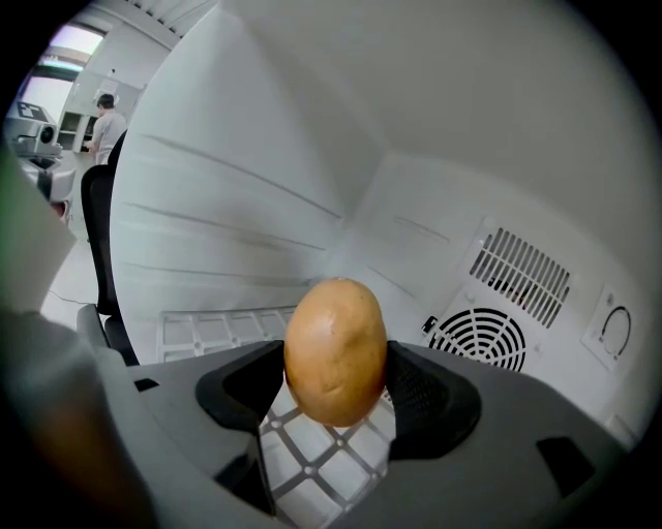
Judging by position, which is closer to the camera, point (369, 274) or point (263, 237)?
point (263, 237)

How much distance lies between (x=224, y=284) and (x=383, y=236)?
0.504ft

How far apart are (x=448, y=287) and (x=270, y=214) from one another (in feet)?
0.502

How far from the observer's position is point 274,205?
0.115m

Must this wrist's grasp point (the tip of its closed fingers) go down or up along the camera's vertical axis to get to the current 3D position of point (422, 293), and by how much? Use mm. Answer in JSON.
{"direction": "up", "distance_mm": 28}

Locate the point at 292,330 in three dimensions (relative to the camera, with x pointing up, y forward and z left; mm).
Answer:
(-35, 77, 21)

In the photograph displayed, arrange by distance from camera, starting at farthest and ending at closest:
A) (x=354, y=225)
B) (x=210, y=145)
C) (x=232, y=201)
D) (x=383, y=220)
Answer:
(x=354, y=225)
(x=383, y=220)
(x=232, y=201)
(x=210, y=145)

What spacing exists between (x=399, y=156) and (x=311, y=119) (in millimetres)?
102

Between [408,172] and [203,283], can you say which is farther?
[408,172]

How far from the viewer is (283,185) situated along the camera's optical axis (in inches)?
4.38

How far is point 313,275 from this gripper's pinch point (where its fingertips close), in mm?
88

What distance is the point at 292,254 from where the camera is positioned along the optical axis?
6.01 inches

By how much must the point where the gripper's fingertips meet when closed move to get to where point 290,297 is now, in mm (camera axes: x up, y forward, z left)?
(13, 73, 42)

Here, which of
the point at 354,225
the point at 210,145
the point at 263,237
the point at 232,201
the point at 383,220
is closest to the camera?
the point at 210,145

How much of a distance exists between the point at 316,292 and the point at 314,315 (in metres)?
0.013

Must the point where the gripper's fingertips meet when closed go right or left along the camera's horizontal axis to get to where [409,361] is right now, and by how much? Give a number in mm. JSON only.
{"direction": "right", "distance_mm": 41}

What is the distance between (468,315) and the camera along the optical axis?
0.301ft

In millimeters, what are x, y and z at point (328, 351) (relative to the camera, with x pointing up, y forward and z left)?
(-40, 65, 2)

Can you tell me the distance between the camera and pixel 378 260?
0.151 meters

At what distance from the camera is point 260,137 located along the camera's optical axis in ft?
0.267

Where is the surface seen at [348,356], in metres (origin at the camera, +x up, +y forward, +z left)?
(-0.043, 0.065, -0.007)

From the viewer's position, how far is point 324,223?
15.6 cm

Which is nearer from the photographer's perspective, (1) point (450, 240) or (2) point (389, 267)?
(1) point (450, 240)

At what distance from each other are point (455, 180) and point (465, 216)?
35 mm

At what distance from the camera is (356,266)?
0.168 metres

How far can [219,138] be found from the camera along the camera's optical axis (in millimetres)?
67

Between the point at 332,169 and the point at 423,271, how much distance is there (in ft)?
0.392
